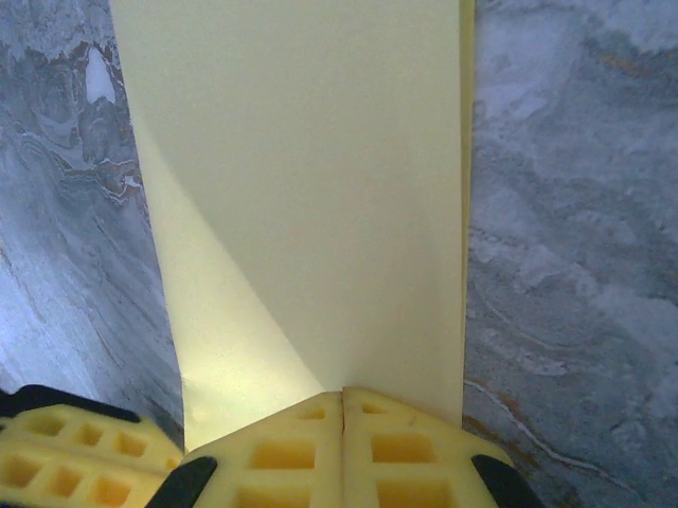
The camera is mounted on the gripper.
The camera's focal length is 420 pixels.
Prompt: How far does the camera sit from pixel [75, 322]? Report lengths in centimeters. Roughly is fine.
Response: 20 cm

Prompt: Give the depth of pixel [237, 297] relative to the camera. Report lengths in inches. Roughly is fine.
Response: 4 in

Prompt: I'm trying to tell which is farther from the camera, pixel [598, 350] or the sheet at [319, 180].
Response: The sheet at [319, 180]

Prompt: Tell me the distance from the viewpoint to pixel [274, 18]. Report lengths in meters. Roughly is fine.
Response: 0.08 m

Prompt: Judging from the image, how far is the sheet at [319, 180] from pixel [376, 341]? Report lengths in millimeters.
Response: 35 mm

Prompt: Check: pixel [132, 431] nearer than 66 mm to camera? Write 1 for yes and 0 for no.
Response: 0

